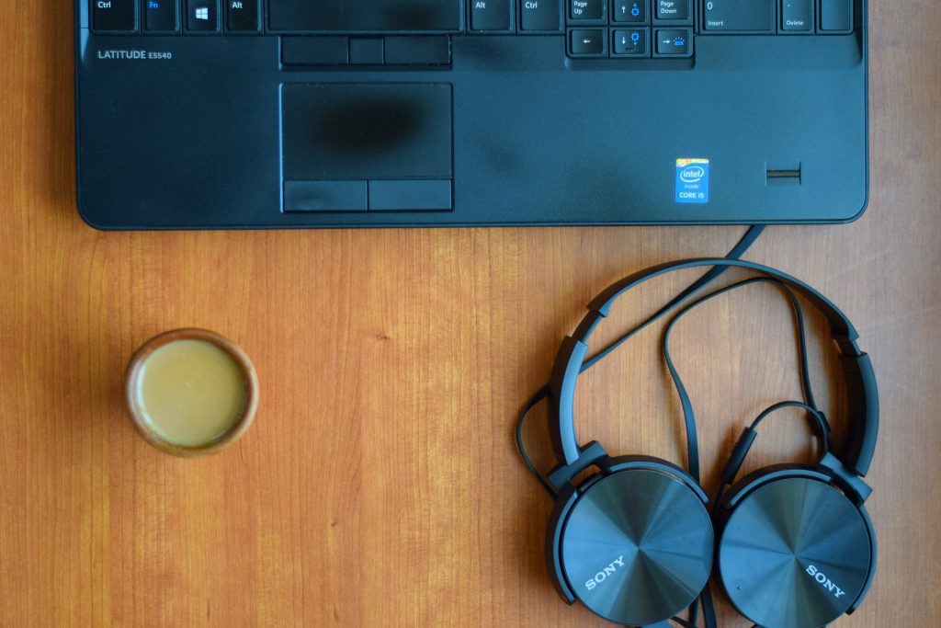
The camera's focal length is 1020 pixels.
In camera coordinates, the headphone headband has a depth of 50.7 cm.
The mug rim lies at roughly 47.2 cm from the camera.
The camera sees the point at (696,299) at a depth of 52.4 cm.
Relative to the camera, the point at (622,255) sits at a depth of 52.3 cm.
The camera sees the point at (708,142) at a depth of 49.3 cm.
